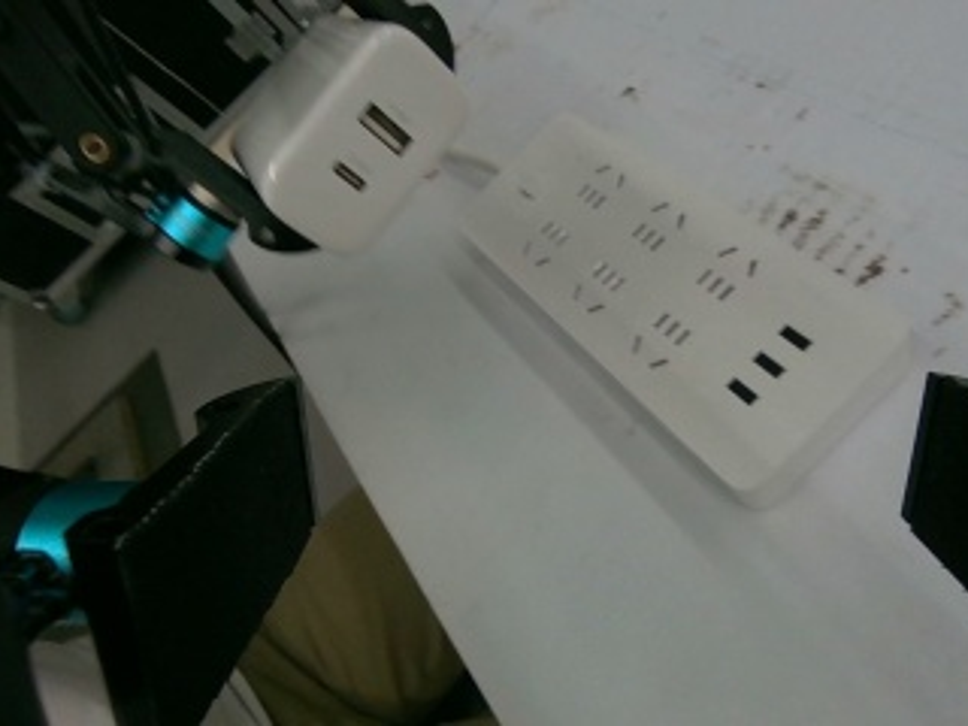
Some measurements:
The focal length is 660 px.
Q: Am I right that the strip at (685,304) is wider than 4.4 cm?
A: yes
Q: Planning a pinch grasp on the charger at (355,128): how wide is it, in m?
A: It measures about 0.047 m.
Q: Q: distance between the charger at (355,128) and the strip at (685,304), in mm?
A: Close to 168 mm.
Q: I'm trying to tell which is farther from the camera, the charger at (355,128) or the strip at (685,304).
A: Probably the strip.
